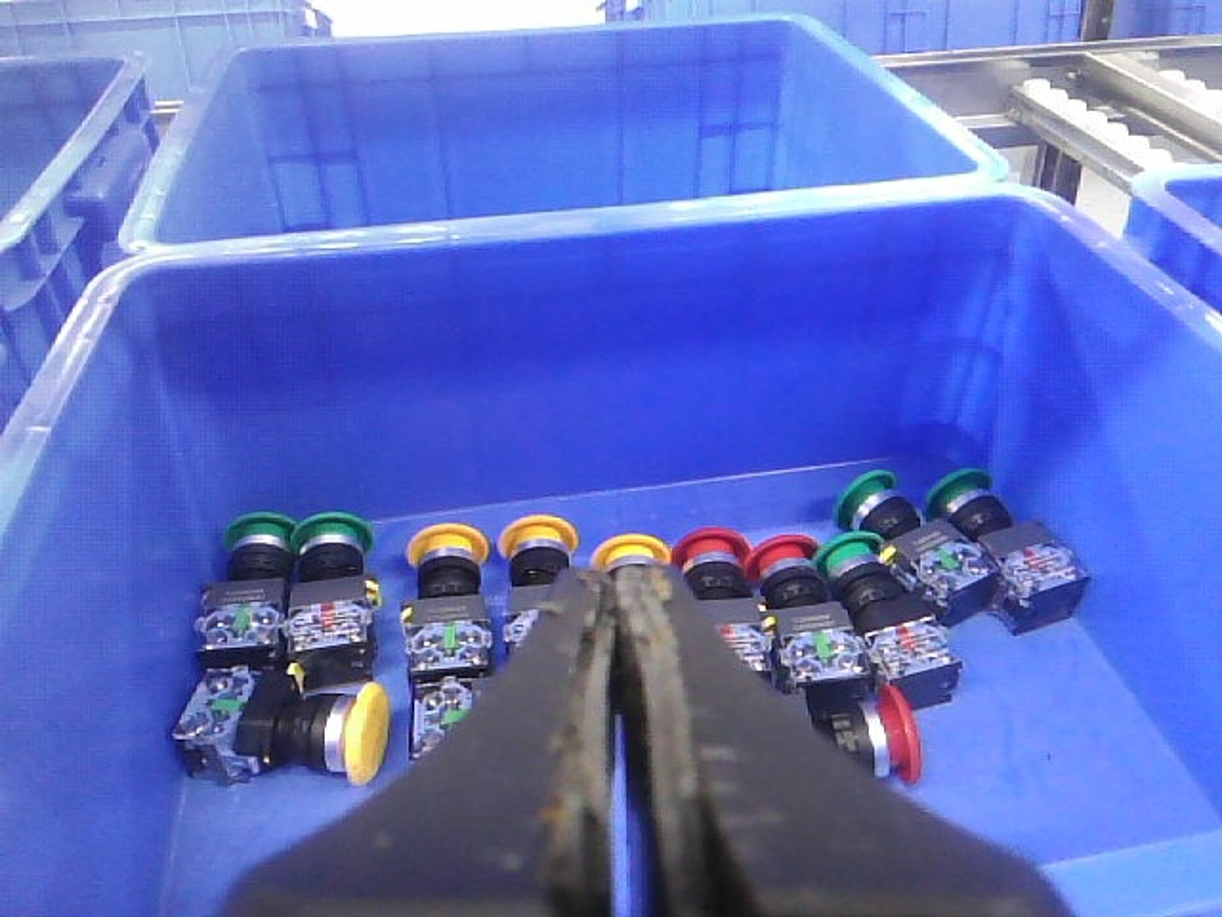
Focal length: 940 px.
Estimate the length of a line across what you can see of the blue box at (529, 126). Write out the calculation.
Physical size ~ 41.5 cm
Edge pixels: (163, 150), (927, 100)
Size in pixels = sqrt((927 - 163)**2 + (150 - 100)**2) = 766 px
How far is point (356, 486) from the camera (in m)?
0.467
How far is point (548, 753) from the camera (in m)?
0.074
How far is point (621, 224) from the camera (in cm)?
41.2
